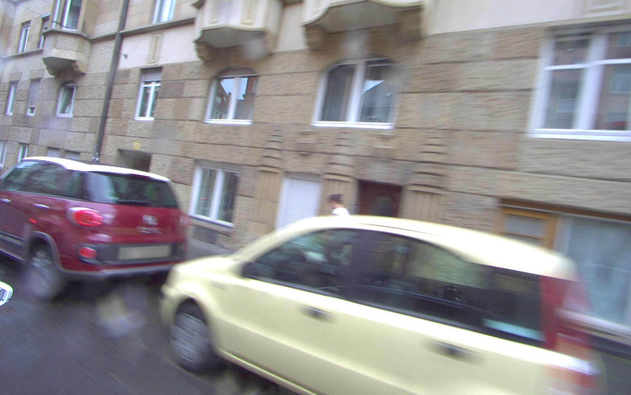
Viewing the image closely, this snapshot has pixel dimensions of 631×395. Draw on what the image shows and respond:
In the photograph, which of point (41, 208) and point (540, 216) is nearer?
point (41, 208)

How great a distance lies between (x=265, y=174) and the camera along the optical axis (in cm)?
787

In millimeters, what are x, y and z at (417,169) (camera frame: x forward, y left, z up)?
(6125, -1904, 674)

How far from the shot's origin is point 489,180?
18.3 feet

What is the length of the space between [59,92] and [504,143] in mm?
18090

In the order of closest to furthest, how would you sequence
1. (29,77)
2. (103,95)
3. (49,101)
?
(103,95) → (49,101) → (29,77)

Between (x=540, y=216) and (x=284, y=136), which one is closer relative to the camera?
(x=540, y=216)

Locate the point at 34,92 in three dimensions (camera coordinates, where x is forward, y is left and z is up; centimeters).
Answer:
(1656, 1442, 557)

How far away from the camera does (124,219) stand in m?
3.94

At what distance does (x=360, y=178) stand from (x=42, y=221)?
17.0 ft

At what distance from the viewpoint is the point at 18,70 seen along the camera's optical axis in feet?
57.8

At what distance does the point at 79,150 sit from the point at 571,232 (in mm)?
16041

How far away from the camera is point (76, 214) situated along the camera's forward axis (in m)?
3.68

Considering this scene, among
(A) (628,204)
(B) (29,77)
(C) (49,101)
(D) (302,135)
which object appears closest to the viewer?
(A) (628,204)

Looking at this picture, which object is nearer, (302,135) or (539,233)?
(539,233)

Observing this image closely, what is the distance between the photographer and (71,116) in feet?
46.8

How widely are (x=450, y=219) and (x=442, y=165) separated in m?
0.96

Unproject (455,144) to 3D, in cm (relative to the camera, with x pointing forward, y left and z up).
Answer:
(595, -253, 109)

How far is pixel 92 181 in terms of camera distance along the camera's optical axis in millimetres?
3798

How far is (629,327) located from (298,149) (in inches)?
254

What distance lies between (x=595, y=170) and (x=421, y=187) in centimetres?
252

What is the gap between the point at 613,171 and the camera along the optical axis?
188 inches

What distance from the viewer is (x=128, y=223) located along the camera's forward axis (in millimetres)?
3990
